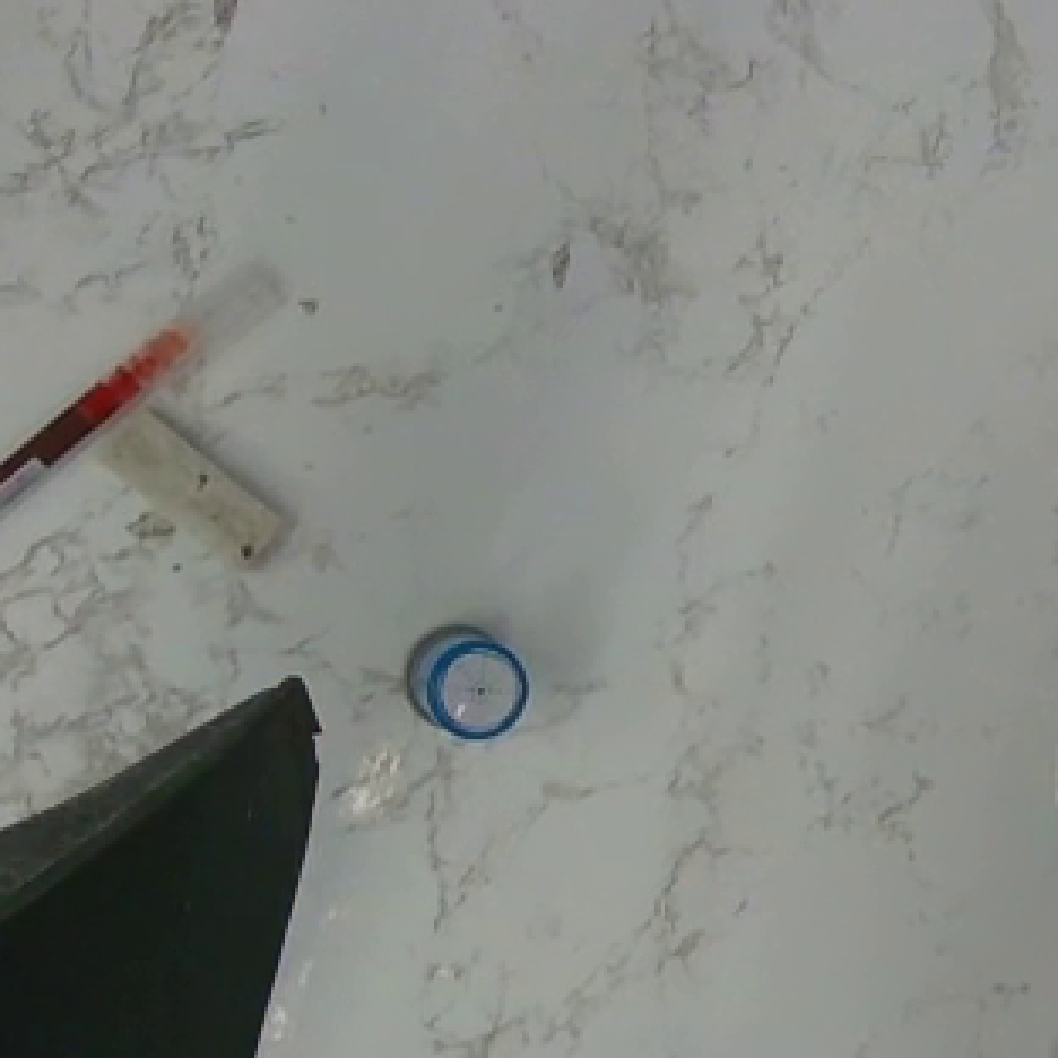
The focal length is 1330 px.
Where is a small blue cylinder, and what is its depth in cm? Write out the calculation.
Pixel: (473, 683)
Edges: (466, 625), (466, 740)
Apparent span = 740 − 625 = 115 px
True span ≈ 3.1 cm
Depth = focal length × true span / apparent span = 1330 × 3.1 / 115 = 35.9 cm
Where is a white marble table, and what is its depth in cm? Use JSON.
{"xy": [808, 130], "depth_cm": 46.1}
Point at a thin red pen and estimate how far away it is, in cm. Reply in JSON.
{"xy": [28, 469], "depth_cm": 38.2}
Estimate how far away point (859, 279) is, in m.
0.465
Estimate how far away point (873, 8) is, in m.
0.469
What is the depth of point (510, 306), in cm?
42.9
